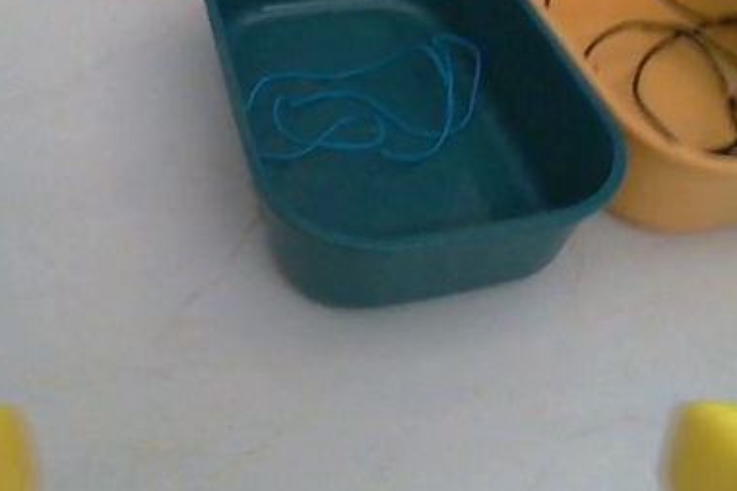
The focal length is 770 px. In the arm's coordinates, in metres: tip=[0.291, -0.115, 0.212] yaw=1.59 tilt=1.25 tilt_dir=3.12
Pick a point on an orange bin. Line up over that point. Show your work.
Orange bin: at (722, 191)
Where the gripper would land: below the picture
Error right in the picture ≈ 0.189 m
Error up in the picture ≈ 0.193 m
Picture right, in the arm's axes = (cos(yaw), sin(yaw)) = (cos(1.59), sin(1.59)) = (-0.019, 1.000)
Picture up, in the arm's axes = (-sin(yaw), cos(yaw)) = (-1.000, -0.019)
Move = error right * picture right + error up * picture up = 0.189 * (-0.019, 1.000) + 0.193 * (-1.000, -0.019) = (-0.197, 0.185) m
New position = tip + move = (0.291, -0.115) + (-0.197, 0.185) = (0.094, 0.070) m
Length of the move = sqrt((-0.197)^2 + 0.185^2) = 0.270 m
Lined up before moving (within 0.02 m)? 0.270 >= 0.02, so no
